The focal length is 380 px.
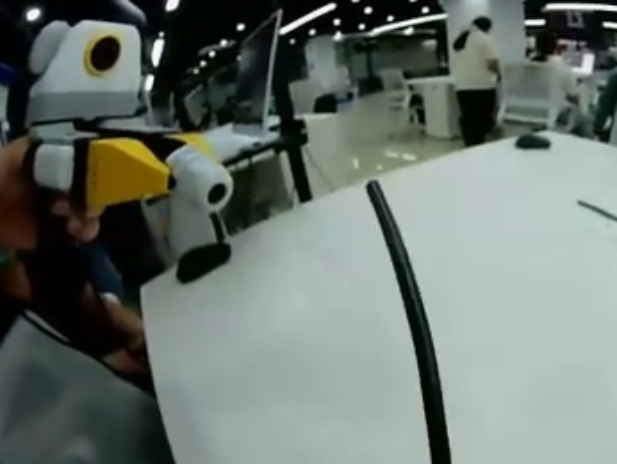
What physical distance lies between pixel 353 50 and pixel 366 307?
247.60 inches

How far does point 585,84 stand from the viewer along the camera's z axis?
8.808 feet

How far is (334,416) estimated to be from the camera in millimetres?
275

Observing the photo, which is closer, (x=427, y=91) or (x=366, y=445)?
(x=366, y=445)

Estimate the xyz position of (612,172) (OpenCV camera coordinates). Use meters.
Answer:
(0.643, -0.176, 0.634)

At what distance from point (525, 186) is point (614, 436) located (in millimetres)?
539

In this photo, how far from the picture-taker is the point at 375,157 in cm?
416.3

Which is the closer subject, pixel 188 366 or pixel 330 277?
pixel 188 366

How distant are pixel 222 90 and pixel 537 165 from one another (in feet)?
18.552

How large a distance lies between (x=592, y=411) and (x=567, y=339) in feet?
0.279

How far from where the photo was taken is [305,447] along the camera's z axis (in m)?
0.256

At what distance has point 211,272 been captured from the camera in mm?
592

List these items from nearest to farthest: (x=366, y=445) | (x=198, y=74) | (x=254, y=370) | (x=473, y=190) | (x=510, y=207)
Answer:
(x=366, y=445) < (x=254, y=370) < (x=510, y=207) < (x=473, y=190) < (x=198, y=74)

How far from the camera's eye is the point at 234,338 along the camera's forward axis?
1.358ft

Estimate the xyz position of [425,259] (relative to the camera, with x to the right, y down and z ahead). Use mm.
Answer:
(146, 33, 456)

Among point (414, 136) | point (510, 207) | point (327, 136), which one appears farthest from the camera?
point (414, 136)

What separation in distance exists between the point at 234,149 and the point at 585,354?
656 mm

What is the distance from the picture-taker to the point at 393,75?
4748 mm

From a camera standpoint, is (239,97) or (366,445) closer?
(366,445)

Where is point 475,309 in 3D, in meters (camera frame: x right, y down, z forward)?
(0.166, 0.076, 0.345)

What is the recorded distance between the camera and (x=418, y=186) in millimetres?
712

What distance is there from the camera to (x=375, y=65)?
5756mm

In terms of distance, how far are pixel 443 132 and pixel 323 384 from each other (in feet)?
14.104
